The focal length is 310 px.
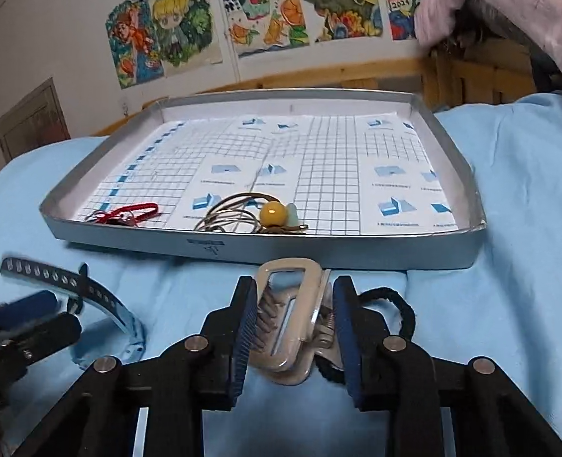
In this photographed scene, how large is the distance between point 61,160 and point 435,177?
16.80 inches

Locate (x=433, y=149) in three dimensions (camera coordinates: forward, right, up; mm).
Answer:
(252, 141, 71)

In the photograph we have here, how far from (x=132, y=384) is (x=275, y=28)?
3.538 feet

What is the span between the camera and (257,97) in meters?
0.361

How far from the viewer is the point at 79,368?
6.20 inches

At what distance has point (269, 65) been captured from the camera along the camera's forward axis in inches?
37.62

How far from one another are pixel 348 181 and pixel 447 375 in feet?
0.620

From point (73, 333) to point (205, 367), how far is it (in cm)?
12.0

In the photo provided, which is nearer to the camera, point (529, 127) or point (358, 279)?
point (358, 279)

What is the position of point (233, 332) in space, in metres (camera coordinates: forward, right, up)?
(0.088, -0.014, -0.031)

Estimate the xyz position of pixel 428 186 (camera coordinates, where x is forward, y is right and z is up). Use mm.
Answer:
(227, 119, 33)

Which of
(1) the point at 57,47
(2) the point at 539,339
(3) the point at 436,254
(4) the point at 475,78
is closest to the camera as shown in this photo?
(2) the point at 539,339

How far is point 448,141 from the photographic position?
0.742 feet

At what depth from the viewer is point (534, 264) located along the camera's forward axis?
116 millimetres

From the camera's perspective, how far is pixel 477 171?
19.9 centimetres

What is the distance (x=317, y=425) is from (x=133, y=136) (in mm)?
367

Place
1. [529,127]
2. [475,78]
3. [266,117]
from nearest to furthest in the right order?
[529,127], [266,117], [475,78]

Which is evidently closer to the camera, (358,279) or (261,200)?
(358,279)

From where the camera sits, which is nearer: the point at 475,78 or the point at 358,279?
the point at 358,279

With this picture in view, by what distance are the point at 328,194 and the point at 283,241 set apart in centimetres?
8.5

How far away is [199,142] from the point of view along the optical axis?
1.043 feet

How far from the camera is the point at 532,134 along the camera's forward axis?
0.195 meters

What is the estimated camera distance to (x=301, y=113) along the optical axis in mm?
356
